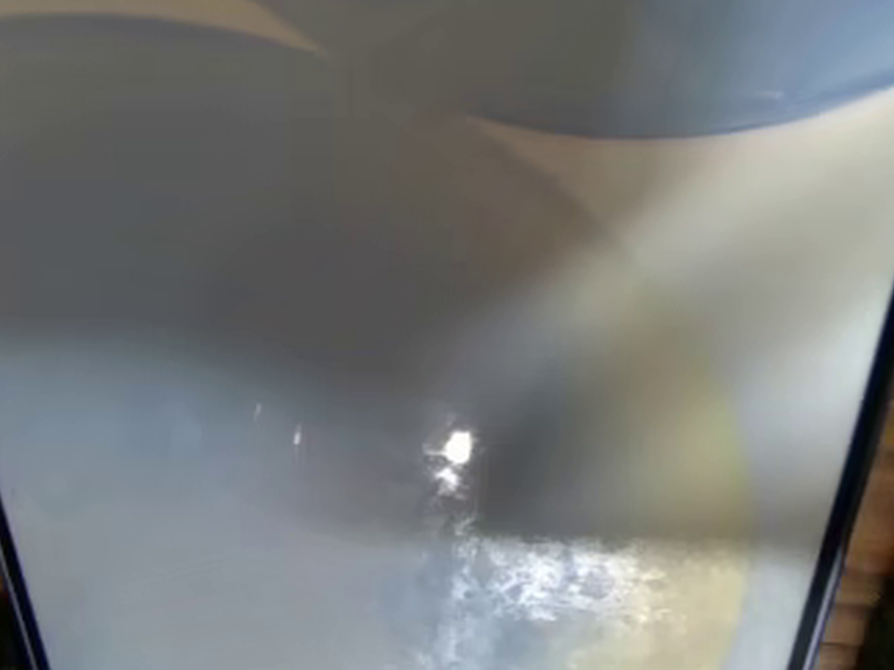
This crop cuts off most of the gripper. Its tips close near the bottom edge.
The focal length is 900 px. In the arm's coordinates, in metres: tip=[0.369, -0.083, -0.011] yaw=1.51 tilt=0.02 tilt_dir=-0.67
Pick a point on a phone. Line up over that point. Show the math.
Phone: pixel (420, 130)
Going straight down, the gripper lands at: (460, 641)
Gap right in the picture: about -0.003 m
Gap up in the picture: about 0.058 m
Picture right, in the arm's axes = (cos(yaw), sin(yaw)) = (cos(1.51), sin(1.51)) = (0.061, 0.998)
Picture up, in the arm's axes = (-sin(yaw), cos(yaw)) = (-0.998, 0.061)
Move = gap right * picture right + gap up * picture up = -0.003 * (0.061, 0.998) + 0.058 * (-0.998, 0.061) = (-0.058, 0.001) m
New position = tip + move = (0.369, -0.083) + (-0.058, 0.001) = (0.311, -0.082) m
Distance to move = sqrt((-0.058)^2 + 0.001^2) = 0.058 m
Lined up before moving (within 0.02 m)? 0.058 >= 0.02, so no
